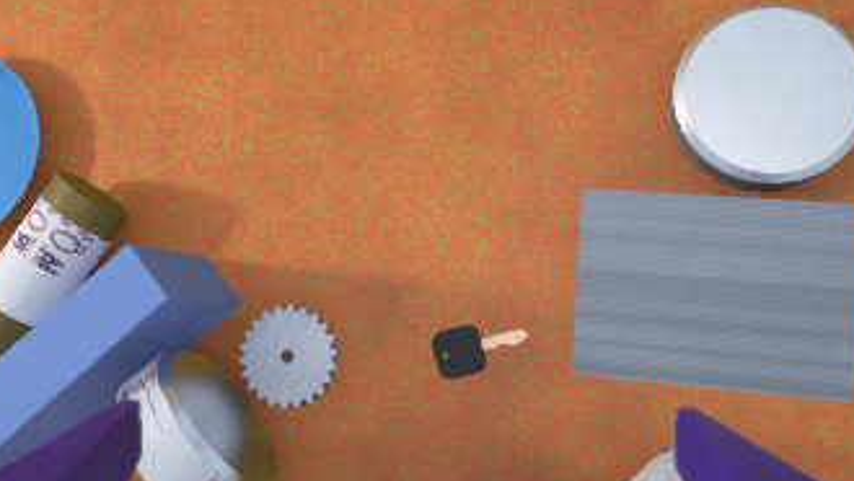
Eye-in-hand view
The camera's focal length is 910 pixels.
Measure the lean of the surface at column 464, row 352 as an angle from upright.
90°
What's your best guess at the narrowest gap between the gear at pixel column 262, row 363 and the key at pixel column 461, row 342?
4.8 cm
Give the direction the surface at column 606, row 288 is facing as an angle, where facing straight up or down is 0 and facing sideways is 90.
20°
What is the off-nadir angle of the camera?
12°
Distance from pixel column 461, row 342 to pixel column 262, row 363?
10.4 cm
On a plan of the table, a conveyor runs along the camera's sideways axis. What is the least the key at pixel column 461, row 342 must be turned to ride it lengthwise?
15°
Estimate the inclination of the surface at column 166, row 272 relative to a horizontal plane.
89°
